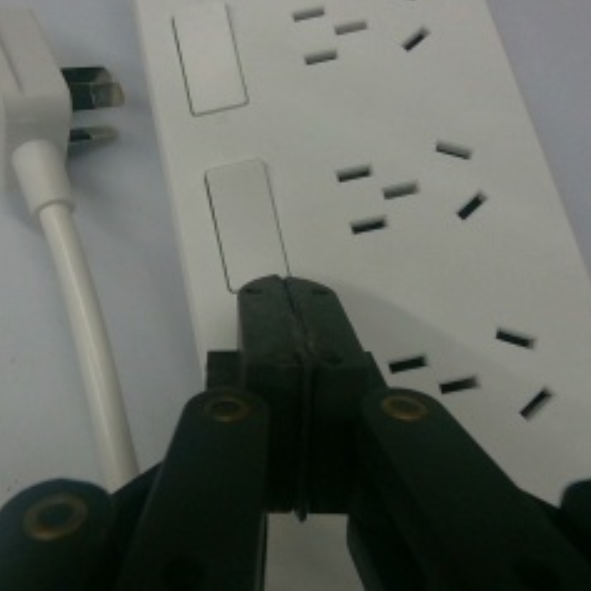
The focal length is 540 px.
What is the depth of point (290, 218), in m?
0.12
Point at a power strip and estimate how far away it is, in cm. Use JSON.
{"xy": [360, 180], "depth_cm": 11.9}
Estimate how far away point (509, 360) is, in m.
0.11
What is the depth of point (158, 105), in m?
0.13
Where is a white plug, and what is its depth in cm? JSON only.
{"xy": [26, 96], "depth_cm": 12.0}
